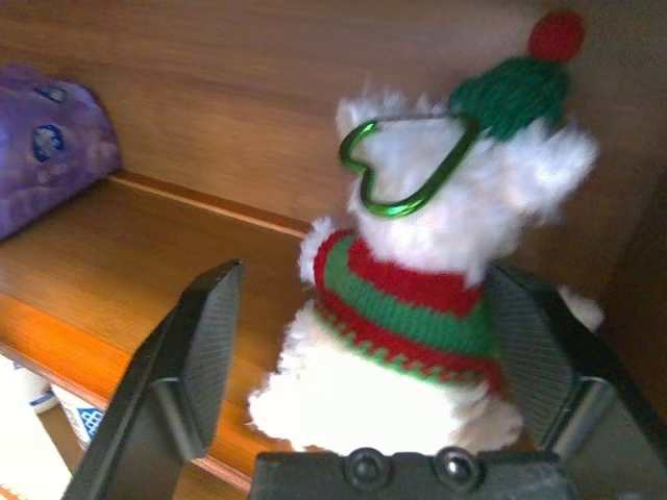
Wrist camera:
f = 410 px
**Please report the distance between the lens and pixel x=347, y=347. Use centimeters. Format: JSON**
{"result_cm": 13.9}

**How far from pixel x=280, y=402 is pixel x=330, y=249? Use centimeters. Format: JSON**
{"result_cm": 6.0}

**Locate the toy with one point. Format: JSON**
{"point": [427, 282]}

